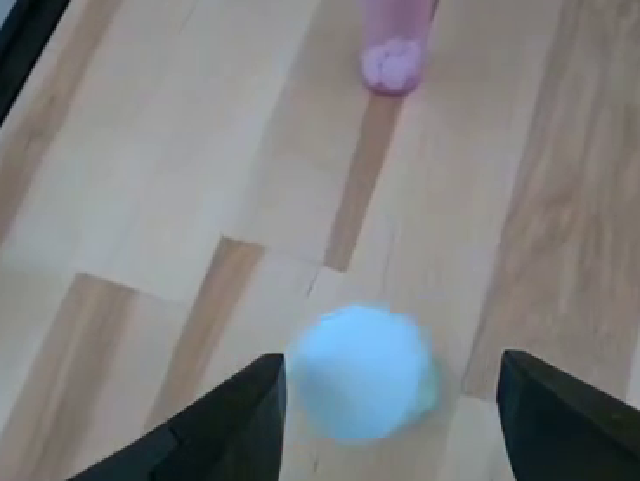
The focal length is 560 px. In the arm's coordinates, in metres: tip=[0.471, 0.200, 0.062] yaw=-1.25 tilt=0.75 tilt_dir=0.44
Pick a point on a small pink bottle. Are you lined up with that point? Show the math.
Small pink bottle: at (406, 2)
Going straight down, the gripper lands at: (402, 419)
Error right in the image ≈ 0.005 m
Error up in the image ≈ 0.110 m
Image right, in the arm's axes = (cos(yaw), sin(yaw)) = (cos(-1.25), sin(-1.25)) = (0.315, -0.949)
Image up, in the arm's axes = (-sin(yaw), cos(yaw)) = (0.949, 0.315)
Move = error right × image right + error up × image up = 0.005 × (0.315, -0.949) + 0.110 × (0.949, 0.315) = (0.106, 0.030) m
Goal = tip + move = (0.471, 0.200) + (0.106, 0.030) = (0.577, 0.230) m
Length of the move = √(0.106² + 0.030²) = 0.110 m
Lined up (within 0.02 m)? 0.110 ≥ 0.02, so no
